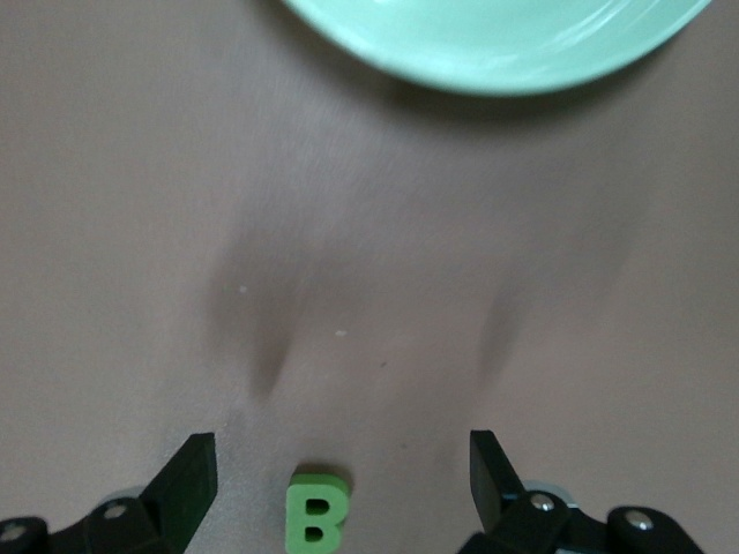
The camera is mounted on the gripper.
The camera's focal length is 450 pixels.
(1) The green plate located at 478,46 stays where it is. Does the green letter need to move up or down in the image to get there?
Solution: up
(2) If the goal is to move the gripper toward the green letter, is the correct sideways direction left or right?
Solution: left
(3) Should the gripper move to the right or to the left in order to line up with the green plate located at 478,46?
Solution: right
